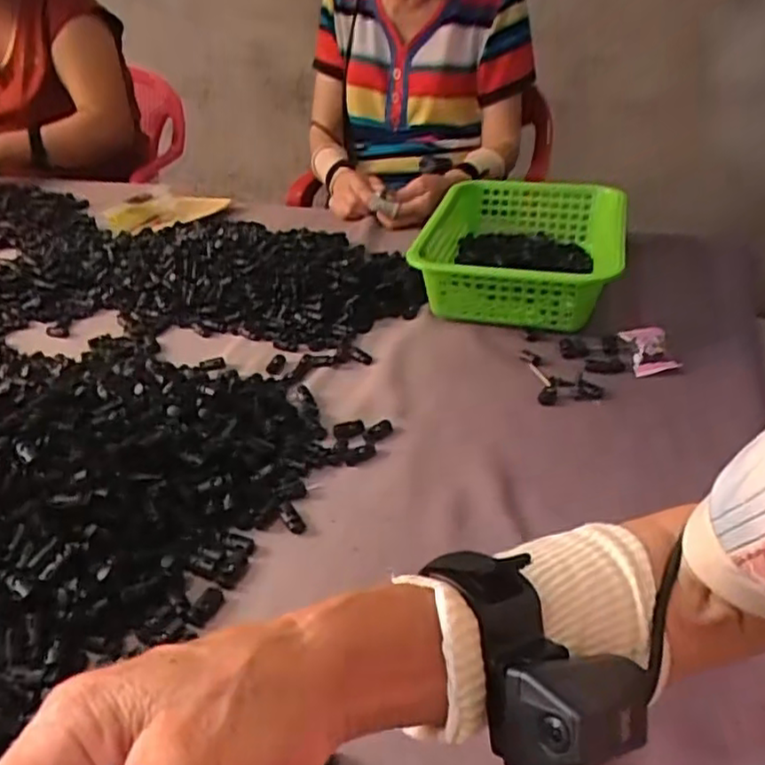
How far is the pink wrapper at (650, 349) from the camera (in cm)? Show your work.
Opposite edges: (638, 327), (658, 374)
True size ≈ 5.0 cm
Size in pixels = √((658 − 638)² + (374 − 327)²) = 51 px
Focal length ≈ 670 px
Depth = focal length × true size ÷ size in pixels = 670 × 5.0 ÷ 51 = 65.7 cm
